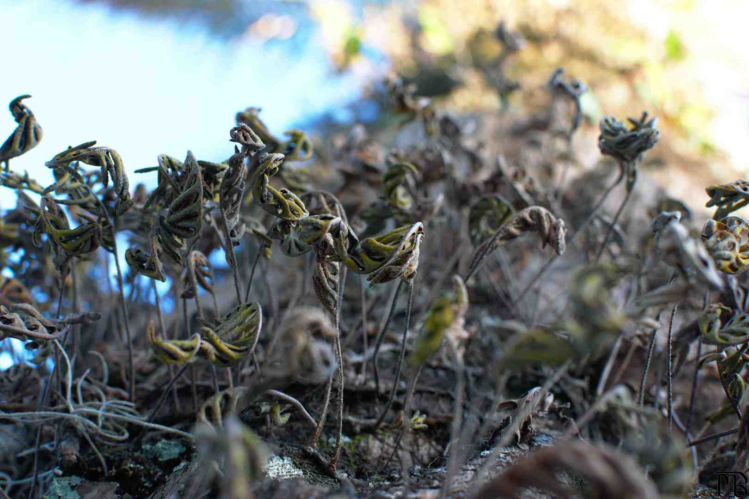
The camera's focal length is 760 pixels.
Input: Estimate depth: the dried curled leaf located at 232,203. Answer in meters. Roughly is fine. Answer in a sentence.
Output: From the viewpoint of this photo, the dried curled leaf located at 232,203 is 0.18 m away.
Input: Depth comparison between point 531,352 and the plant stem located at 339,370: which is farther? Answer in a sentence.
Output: Ranking point 531,352 and the plant stem located at 339,370 by depth, the farther comes out as the plant stem located at 339,370.
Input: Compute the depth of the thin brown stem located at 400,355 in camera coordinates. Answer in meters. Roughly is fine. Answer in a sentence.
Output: From the viewpoint of this photo, the thin brown stem located at 400,355 is 0.20 m away.
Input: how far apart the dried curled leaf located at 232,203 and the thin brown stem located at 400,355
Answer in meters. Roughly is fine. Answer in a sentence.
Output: distance from the dried curled leaf located at 232,203 to the thin brown stem located at 400,355 is roughly 0.06 m
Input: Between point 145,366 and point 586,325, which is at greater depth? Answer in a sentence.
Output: Between point 145,366 and point 586,325, the greater distance from the camera belongs to point 145,366.
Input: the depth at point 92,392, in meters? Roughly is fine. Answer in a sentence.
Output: Point 92,392 is at a depth of 0.22 m.
